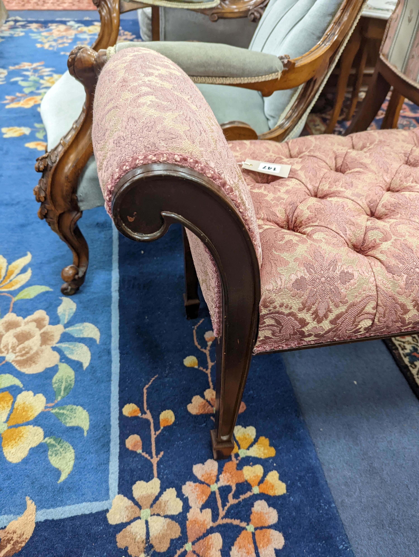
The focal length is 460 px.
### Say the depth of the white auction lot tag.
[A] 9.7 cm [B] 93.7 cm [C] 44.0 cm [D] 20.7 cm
[B]

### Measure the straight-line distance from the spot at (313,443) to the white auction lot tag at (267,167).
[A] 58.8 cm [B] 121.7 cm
[A]

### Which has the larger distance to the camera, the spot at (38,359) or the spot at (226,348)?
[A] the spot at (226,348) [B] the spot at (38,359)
[B]

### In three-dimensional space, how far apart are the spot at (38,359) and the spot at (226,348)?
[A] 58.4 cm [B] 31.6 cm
[A]

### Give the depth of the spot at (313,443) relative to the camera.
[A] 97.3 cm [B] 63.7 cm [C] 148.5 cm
[A]

